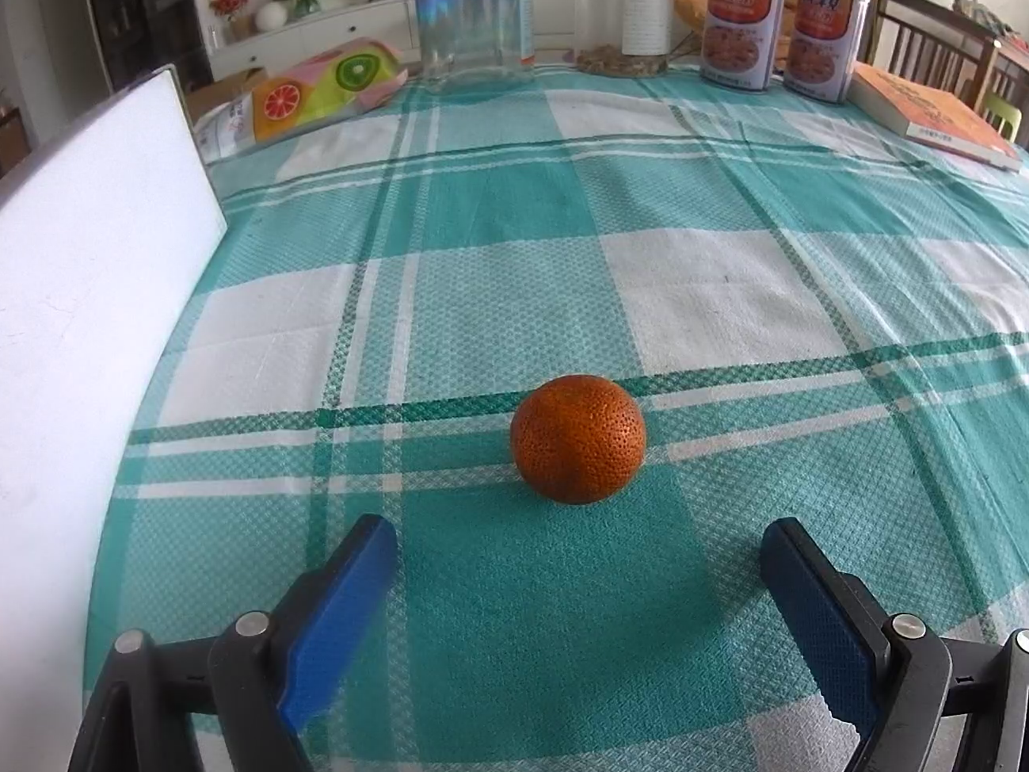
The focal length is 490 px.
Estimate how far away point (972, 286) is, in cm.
18.7
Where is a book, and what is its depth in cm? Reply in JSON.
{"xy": [929, 116], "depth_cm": 30.8}
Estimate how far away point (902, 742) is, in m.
0.041
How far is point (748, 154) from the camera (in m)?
0.250
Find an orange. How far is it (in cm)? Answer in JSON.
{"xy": [577, 434], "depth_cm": 10.6}
